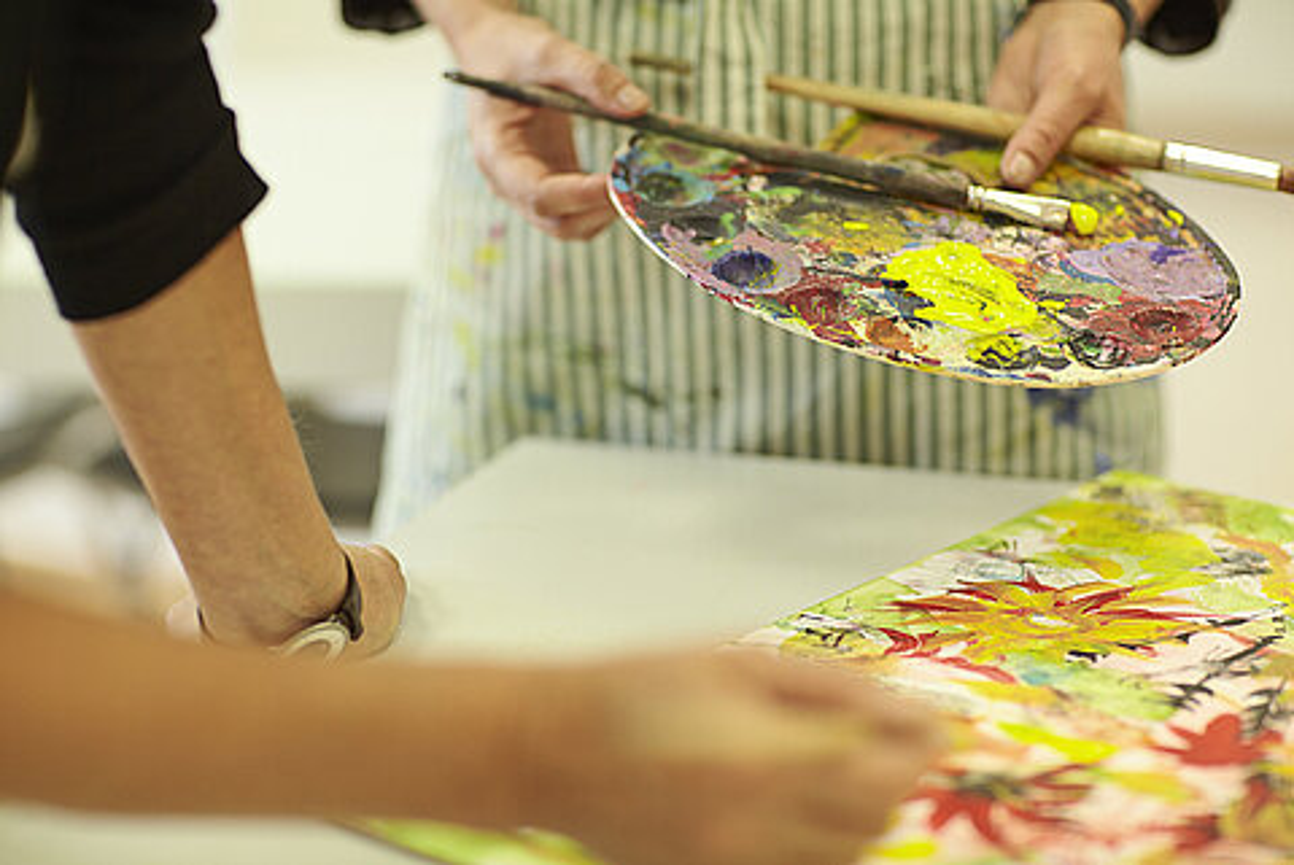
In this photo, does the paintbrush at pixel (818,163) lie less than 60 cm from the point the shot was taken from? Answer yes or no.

No

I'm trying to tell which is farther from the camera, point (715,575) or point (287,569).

Point (715,575)

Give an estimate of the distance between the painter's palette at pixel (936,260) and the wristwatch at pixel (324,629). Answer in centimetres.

32.1 cm

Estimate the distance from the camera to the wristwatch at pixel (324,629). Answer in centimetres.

90.4 cm

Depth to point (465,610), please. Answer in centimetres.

99.2 cm

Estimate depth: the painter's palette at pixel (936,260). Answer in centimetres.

95.7 cm

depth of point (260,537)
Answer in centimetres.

87.7 cm

